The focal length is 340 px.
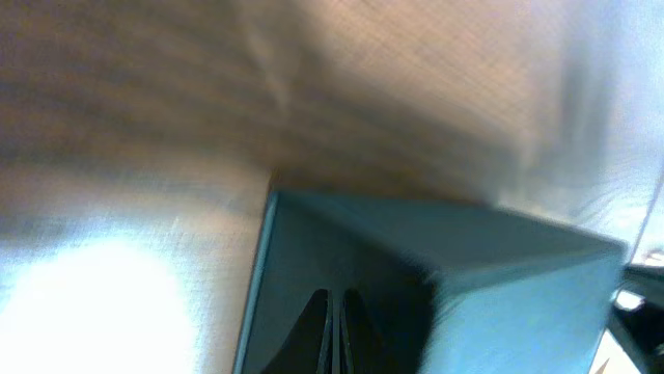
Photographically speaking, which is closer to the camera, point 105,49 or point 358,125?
point 105,49

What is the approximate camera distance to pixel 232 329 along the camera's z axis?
0.14m

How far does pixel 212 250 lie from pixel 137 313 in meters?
0.03

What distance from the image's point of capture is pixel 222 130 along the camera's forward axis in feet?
0.39

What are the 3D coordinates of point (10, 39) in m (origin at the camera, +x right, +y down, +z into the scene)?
(-0.078, -0.035, 0.080)

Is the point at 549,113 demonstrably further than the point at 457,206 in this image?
Yes

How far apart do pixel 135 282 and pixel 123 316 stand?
1.3 cm

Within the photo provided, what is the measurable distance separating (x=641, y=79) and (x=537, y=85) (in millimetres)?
309

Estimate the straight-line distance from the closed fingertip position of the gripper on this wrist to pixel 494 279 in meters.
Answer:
0.05

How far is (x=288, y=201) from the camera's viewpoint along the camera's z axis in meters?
0.13

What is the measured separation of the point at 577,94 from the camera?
0.31 meters

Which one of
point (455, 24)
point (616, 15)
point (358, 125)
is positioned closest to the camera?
point (358, 125)

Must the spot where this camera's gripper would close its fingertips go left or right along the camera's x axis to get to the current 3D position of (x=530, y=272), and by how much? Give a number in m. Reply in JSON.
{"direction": "right", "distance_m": 0.066}

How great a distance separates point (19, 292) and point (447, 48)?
20.1cm

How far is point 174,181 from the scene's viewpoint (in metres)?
0.11

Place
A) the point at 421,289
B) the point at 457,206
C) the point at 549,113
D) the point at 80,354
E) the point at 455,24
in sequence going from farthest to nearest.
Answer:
1. the point at 549,113
2. the point at 457,206
3. the point at 455,24
4. the point at 80,354
5. the point at 421,289

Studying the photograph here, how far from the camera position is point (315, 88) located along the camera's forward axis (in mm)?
136

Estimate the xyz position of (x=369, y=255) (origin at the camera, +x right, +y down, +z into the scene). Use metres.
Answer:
(0.010, 0.019, 0.097)

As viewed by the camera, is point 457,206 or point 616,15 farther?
point 616,15

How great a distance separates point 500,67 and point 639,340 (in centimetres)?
19.5

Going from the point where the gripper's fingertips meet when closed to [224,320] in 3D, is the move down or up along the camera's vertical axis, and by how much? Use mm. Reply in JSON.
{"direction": "down", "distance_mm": 21}

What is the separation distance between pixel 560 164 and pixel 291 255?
32.2cm

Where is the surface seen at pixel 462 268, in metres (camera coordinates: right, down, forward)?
(0.034, 0.022, 0.091)

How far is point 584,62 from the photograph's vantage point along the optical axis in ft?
1.00

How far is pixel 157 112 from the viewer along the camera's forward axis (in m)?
0.10

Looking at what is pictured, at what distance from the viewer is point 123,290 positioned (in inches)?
4.36

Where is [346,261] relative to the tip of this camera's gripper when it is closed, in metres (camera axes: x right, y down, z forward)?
(0.004, -0.011, 0.008)
